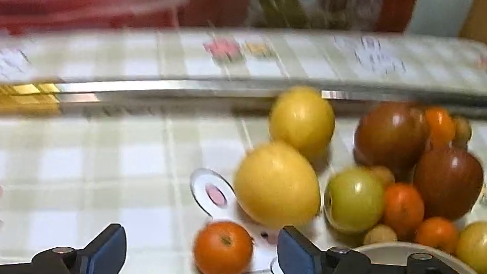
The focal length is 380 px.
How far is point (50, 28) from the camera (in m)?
0.59
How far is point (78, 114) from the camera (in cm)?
33.0
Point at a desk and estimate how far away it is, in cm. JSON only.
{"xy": [55, 165], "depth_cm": 28.8}
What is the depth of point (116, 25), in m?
0.62
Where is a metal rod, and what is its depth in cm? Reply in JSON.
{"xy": [186, 92], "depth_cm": 32.8}
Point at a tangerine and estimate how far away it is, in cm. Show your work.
Pixel: (223, 251)
Endpoints: (192, 248), (253, 255)
Span in pixels = sqrt((253 - 192)^2 + (255 - 248)^2) = 61 px
Real span: about 3.8 cm
Depth = focal length * real span / span in pixels = 380 * 3.8 / 61 = 23.7 cm
